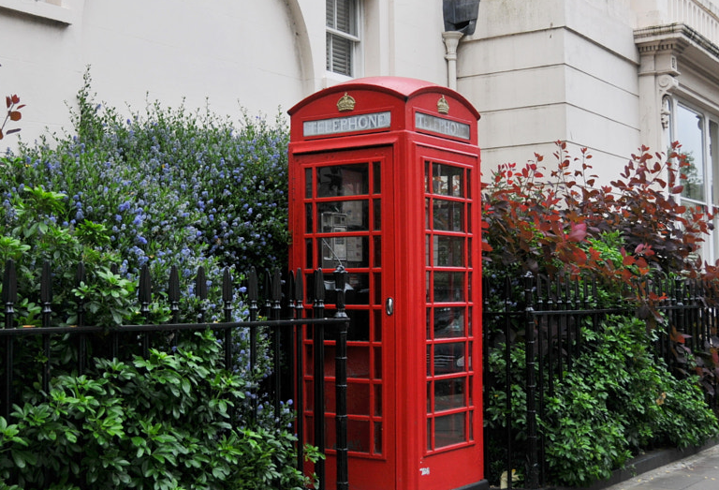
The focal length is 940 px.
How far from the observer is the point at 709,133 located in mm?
15665

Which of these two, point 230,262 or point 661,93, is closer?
point 230,262

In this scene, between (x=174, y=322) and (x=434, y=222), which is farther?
(x=434, y=222)

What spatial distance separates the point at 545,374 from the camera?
7.23 meters

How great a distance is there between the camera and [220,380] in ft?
13.8

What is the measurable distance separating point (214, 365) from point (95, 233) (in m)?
0.83

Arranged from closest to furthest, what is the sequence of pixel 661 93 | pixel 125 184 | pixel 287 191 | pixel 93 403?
1. pixel 93 403
2. pixel 125 184
3. pixel 287 191
4. pixel 661 93

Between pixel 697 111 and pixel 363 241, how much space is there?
35.3 feet

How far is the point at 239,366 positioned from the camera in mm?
4577

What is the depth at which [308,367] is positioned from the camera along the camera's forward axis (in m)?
6.14

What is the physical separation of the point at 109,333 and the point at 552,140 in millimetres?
8070

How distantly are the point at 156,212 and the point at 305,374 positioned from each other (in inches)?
61.9

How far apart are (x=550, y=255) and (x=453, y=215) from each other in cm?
160

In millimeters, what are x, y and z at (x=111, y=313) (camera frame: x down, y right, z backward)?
(283, -1027, -3864)

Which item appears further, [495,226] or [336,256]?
[495,226]

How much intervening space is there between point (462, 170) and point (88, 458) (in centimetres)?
345

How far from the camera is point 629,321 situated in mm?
8043

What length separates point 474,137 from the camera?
651cm

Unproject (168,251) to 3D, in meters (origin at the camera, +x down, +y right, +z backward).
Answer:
(0.03, -1.01, -4.92)

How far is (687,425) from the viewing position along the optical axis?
344 inches

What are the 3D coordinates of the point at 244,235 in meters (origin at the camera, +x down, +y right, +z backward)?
(-0.06, -0.77, -6.32)

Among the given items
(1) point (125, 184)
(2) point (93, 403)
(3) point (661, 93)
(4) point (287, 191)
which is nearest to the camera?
(2) point (93, 403)

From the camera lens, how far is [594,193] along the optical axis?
935cm
